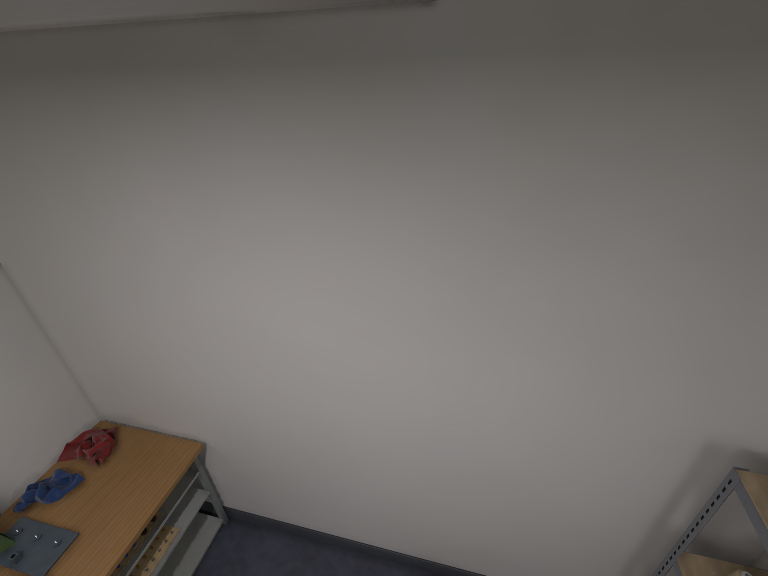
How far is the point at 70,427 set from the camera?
2029 mm

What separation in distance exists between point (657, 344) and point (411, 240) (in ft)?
2.494

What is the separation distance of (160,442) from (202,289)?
3.680 feet

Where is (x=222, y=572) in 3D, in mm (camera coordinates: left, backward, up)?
(930, -2204, -1638)

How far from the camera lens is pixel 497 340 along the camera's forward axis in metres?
1.221

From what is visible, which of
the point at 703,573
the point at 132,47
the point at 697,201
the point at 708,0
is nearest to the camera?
the point at 708,0

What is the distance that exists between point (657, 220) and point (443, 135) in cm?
55.3

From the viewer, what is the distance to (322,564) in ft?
7.279

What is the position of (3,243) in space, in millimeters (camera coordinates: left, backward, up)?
(1572, -1582, 184)

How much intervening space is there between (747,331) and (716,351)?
0.088 metres

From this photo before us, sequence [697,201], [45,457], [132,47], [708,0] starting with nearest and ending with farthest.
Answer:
[708,0] → [697,201] → [132,47] → [45,457]

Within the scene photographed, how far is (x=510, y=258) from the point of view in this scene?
1.063 m

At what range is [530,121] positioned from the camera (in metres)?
0.874

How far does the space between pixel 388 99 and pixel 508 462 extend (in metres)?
1.382

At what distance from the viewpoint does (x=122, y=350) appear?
178.1cm

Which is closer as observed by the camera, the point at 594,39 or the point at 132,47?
the point at 594,39

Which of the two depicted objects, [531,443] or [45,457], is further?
[45,457]

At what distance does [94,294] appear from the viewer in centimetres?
161.1

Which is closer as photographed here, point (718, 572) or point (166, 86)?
point (166, 86)

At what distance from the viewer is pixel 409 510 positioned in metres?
1.900

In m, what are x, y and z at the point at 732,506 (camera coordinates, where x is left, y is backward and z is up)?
(-1.227, -1.348, -0.769)

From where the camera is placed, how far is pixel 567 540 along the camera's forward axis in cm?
170.2

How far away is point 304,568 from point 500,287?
82.90 inches
